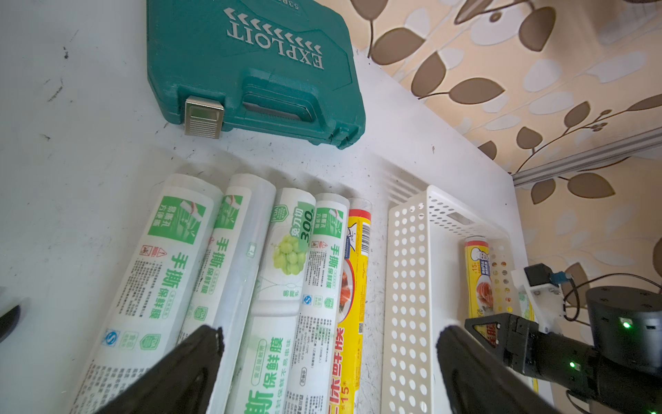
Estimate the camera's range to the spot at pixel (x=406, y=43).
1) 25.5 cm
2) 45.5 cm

2

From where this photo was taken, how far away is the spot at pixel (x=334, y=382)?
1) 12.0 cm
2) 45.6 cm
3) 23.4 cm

3

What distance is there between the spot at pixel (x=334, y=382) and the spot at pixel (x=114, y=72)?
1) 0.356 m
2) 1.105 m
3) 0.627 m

1

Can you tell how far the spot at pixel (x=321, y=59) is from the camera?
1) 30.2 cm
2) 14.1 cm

1

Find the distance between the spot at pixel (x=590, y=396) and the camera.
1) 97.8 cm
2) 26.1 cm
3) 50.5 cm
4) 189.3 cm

2

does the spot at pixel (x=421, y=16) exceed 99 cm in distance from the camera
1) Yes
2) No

2

